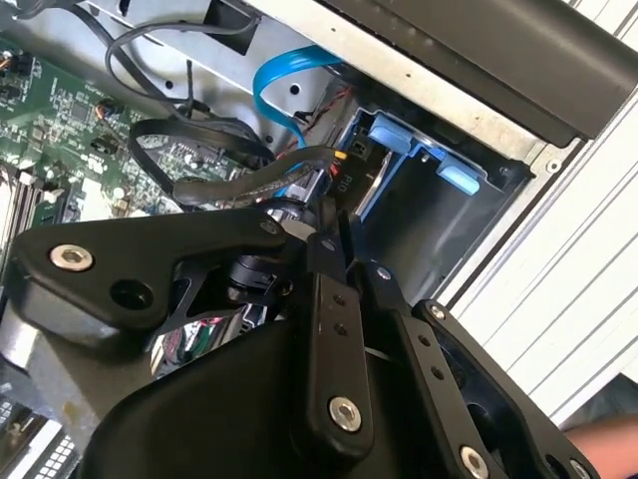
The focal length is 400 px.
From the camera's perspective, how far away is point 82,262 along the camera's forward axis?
0.07m

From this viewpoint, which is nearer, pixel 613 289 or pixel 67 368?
pixel 67 368

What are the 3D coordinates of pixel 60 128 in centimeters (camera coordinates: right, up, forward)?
(-19.3, 8.2, 29.3)

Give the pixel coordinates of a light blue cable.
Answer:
(288, 69)

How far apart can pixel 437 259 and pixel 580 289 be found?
0.24 meters

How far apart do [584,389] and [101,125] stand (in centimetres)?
50.0

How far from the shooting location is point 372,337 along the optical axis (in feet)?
0.34

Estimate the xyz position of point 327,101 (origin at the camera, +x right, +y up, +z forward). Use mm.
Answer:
(5, 68, 196)

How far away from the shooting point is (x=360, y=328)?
0.09m

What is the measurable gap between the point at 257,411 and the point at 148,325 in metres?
0.02

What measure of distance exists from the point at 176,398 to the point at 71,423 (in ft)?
0.06

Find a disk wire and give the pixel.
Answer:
[249,185]

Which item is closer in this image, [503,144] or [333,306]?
[333,306]

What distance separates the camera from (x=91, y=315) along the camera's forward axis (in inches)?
2.54

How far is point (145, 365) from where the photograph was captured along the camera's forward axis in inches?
2.79

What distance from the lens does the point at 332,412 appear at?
0.06m

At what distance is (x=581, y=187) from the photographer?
307 millimetres

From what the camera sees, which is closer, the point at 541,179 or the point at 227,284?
the point at 227,284

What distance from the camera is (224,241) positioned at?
0.10 m
